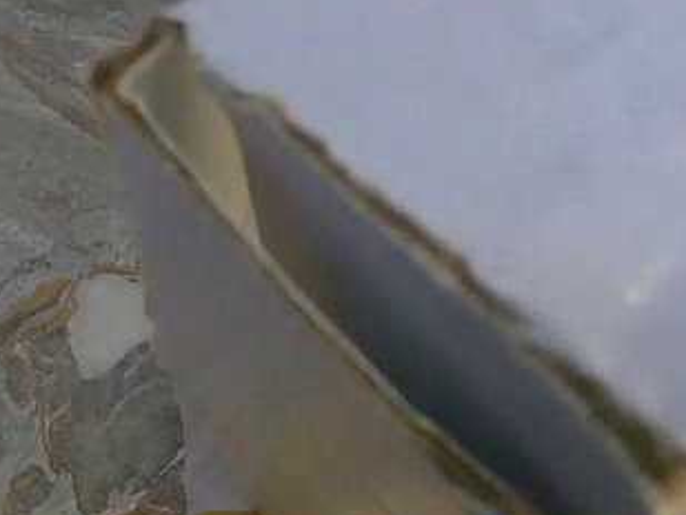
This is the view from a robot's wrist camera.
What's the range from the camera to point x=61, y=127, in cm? Somewhere near 17.0 centimetres.
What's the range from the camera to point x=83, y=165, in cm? Somewhere near 16.9 centimetres.
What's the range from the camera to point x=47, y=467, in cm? Somewhere near 15.2 centimetres.
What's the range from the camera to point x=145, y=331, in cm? Somewhere near 16.3 centimetres.
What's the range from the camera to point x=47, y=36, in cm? Somewhere near 17.4 centimetres.
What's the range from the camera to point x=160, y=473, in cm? Somewhere near 15.7 centimetres.
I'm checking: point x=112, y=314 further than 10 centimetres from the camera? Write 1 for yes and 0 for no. 1
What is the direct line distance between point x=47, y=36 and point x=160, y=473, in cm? ~9.0 centimetres
